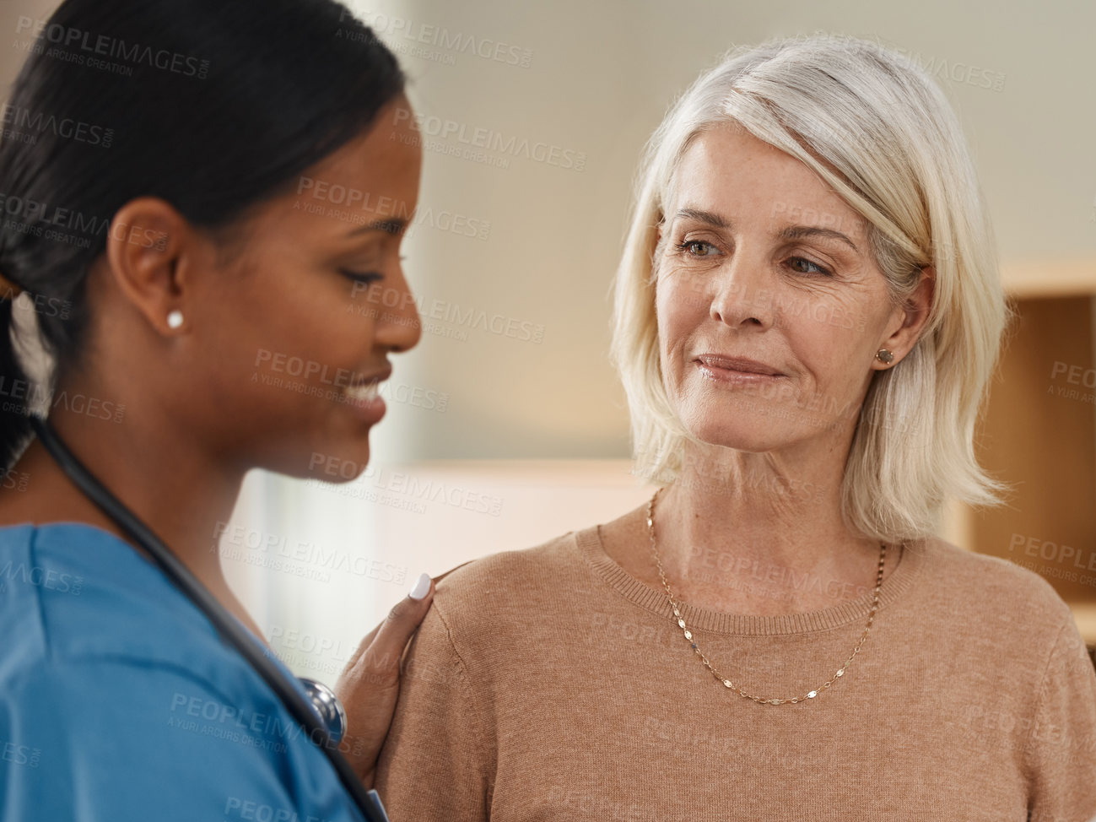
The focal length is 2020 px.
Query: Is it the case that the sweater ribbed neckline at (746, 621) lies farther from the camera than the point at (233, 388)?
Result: yes
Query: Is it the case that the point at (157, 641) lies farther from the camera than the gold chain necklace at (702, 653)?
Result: no
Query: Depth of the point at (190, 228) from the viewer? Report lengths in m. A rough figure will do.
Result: I'd estimate 0.85 metres.
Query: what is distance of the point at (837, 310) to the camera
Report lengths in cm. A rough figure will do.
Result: The point at (837, 310) sits about 115 centimetres away.
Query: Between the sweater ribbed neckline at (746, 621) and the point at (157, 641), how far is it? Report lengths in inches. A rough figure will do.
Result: 17 inches
